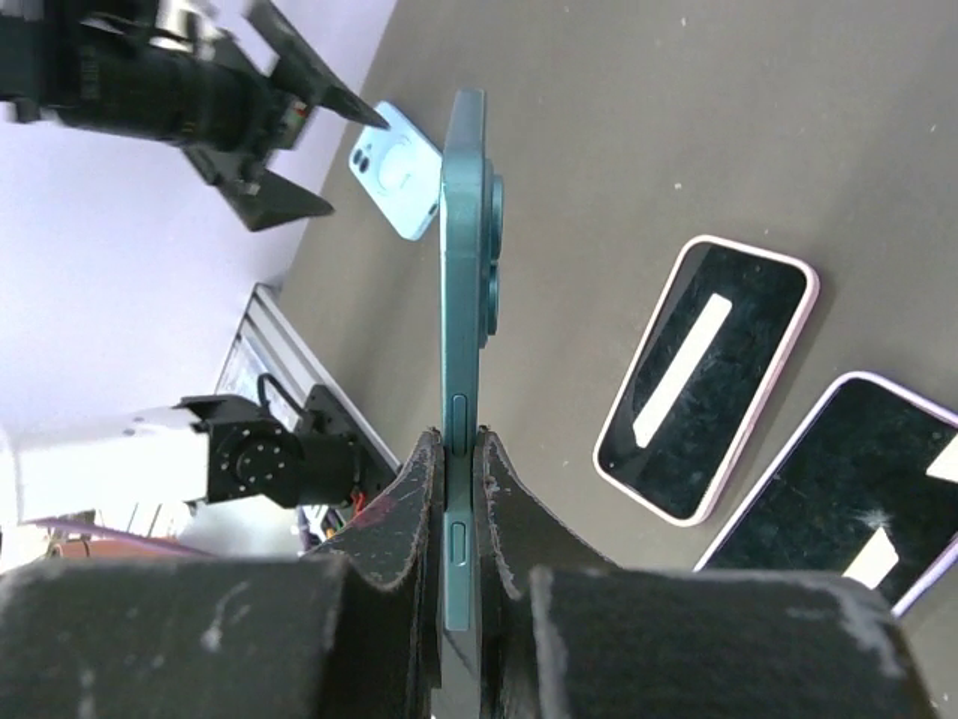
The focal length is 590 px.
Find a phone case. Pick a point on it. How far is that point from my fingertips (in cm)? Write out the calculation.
Where the fingertips would meet: pixel (464, 444), depth ≈ 14.9 cm
Phone case: pixel (810, 295), depth ≈ 28.4 cm
Ahead = object depth − fingertip depth = 28.4 − 14.9 = 13.5 cm
Right of the fingertips ≈ 16.6 cm
Down from the fingertips ≈ -5.4 cm
Straight-line distance = √(ahead² + right² + down²) = √(13.5² + 16.6² + (-5.4)²) = 22.1 cm
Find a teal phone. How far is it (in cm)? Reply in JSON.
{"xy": [470, 193], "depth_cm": 9.9}
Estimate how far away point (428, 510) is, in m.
0.095
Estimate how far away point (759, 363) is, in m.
0.296
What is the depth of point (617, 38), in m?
0.397
